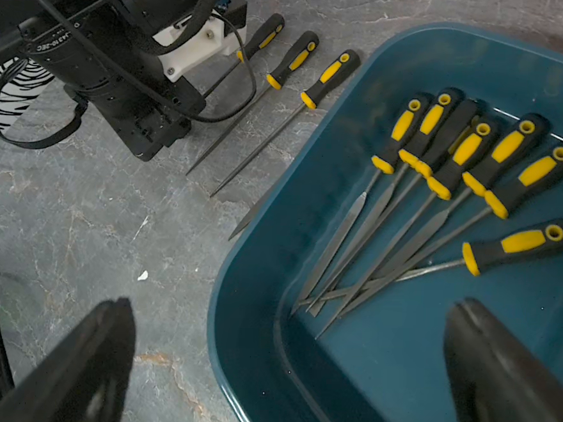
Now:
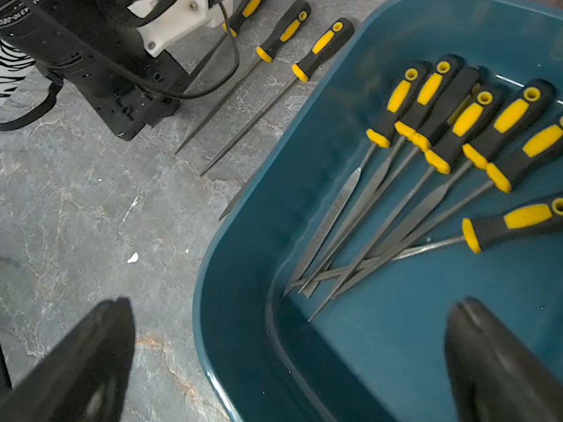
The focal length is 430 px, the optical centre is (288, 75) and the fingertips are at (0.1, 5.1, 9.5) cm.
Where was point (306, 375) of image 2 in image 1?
[312, 391]
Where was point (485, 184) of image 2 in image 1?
[483, 211]
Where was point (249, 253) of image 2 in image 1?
[259, 273]
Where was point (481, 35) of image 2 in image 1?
[480, 70]
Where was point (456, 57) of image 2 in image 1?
[456, 90]
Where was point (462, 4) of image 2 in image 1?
[462, 41]
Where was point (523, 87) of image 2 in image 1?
[519, 120]
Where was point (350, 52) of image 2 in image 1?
[358, 83]
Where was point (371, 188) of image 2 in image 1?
[376, 212]
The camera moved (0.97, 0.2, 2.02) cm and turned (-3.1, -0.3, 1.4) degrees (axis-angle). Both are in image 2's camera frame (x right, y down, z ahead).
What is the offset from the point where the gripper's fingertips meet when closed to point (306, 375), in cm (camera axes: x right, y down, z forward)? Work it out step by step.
Match in image 1: (312, 391)
Lens distortion: small
Corrected for the turn = (312, 391) rotated by (3.1, 0.3, -1.4) degrees = (320, 356)
Disparity in y = 356 - 375 = -19 px
Pixels from centre = 356 - 75 = 281 px
Depth = (focal length · move down - pixels from centre · move ahead) / disparity = (430 · 0.2 - 281 · 2.02) / (-19) = (86 - 567.62) / (-19) = -481.62 / (-19) = 25.3 cm
Right of the camera ≈ 1.1 cm
Down from the camera ≈ 16.5 cm
Offset = (right, down, depth) - fingertips = (1.1, 16.5, 25.3) - (0.1, 5.1, 9.5) = (1.0, 11.4, 15.8) cm
Between the fingers? no
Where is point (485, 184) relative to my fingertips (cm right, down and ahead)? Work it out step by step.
Match in image 1: (483, 211)
Lens distortion: small
Corrected for the turn = (483, 211) rotated by (3.1, 0.3, -1.4) degrees = (486, 181)
Disparity in y = 181 - 184 = -3 px, too small to triangulate
Estimated depth ≈ 25.2 cm
Right of the camera ≈ 11.6 cm
Down from the camera ≈ 6.0 cm
Offset = (right, down, depth) - fingertips = (11.6, 6.0, 25.2) - (0.1, 5.1, 9.5) = (11.5, 0.9, 15.7) cm
Between the fingers? no
